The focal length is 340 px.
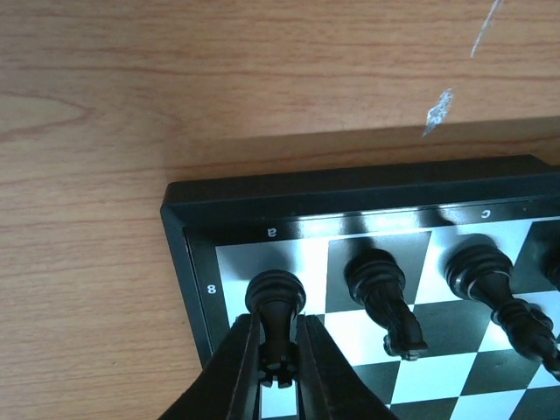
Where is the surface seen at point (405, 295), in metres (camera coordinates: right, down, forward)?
(0.044, 0.028, 0.115)

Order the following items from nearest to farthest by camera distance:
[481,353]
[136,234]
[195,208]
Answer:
1. [195,208]
2. [136,234]
3. [481,353]

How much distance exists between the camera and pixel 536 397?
0.523 feet

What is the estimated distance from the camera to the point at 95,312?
0.427 feet

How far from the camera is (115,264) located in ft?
0.39

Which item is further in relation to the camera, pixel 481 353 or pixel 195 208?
pixel 481 353

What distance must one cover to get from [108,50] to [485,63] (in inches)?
3.95

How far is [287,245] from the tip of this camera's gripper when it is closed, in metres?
0.03

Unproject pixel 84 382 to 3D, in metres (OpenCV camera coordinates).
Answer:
(-0.086, 0.077, 0.152)

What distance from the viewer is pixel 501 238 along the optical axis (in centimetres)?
10.6

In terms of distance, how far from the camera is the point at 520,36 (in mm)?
91

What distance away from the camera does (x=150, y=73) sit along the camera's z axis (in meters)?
0.09

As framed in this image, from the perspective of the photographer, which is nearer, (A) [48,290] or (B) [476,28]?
(B) [476,28]

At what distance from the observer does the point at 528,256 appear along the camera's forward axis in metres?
0.11

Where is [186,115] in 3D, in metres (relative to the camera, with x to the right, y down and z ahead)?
(-0.025, -0.027, 0.094)

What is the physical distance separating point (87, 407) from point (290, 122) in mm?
165

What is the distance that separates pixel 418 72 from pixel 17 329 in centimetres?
16.8

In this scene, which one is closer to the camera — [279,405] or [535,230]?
[535,230]

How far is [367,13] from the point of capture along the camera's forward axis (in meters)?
0.09

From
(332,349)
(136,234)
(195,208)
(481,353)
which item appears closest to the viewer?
(332,349)

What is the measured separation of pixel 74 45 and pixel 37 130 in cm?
2.7

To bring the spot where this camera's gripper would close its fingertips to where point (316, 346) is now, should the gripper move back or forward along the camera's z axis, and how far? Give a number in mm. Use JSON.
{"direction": "back", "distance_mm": 24}

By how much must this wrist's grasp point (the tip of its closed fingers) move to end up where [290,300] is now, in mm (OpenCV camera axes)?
(3, -9, 4)

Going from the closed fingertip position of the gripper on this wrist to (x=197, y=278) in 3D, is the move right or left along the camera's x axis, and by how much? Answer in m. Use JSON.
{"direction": "left", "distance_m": 0.025}

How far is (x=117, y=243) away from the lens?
115 mm

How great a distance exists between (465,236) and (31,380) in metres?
0.18
